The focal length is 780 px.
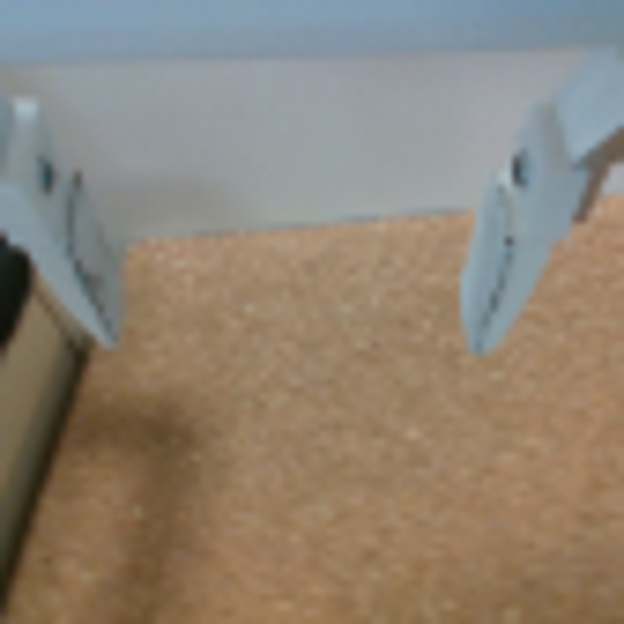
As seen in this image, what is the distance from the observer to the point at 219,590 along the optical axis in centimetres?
36.1

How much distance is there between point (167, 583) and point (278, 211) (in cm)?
24.7

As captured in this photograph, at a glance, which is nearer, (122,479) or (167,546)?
(167,546)

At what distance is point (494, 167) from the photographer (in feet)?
1.571

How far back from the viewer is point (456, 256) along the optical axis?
1.545 ft

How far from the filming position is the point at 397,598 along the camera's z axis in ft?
1.124

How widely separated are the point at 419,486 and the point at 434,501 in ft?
0.034

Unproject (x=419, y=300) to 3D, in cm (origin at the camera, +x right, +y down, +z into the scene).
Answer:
(5.8, -0.7, 45.4)

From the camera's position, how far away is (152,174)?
0.502m

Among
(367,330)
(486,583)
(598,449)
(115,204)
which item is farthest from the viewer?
(115,204)

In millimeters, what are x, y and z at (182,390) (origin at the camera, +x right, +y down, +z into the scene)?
(-78, 44, 445)

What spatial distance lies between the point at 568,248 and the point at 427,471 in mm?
168

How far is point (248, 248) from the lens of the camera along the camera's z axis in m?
0.512

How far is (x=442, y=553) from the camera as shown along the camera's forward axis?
0.352 meters

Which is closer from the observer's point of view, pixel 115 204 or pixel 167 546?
pixel 167 546

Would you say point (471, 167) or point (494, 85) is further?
point (471, 167)

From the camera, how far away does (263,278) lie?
19.33 inches

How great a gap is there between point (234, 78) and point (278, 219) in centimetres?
10.4

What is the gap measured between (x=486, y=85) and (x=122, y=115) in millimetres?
214

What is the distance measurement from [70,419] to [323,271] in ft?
0.566

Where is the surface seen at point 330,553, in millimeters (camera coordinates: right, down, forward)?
(5, 112, 363)

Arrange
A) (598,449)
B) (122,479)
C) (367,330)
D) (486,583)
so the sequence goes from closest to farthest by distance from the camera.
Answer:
(486,583) → (598,449) → (122,479) → (367,330)

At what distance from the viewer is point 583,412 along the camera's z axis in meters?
0.387
